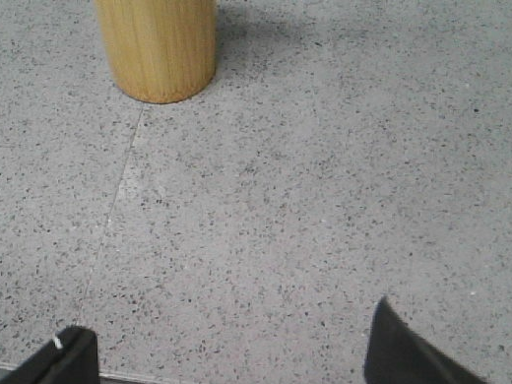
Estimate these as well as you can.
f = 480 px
(1) Aligning with the bamboo cylinder near (159, 41). Lateral correction? Vertical correction?
A. left 0.04 meters and up 0.07 meters
B. left 0.04 meters and down 0.07 meters
C. right 0.04 meters and up 0.07 meters
D. right 0.04 meters and down 0.07 meters
Solution: A. left 0.04 meters and up 0.07 meters
(2) What is the remaining forward travel for the fingers to reach the bamboo cylinder near (159, 41)?
A. 0.11 meters
B. 0.23 meters
Solution: B. 0.23 meters
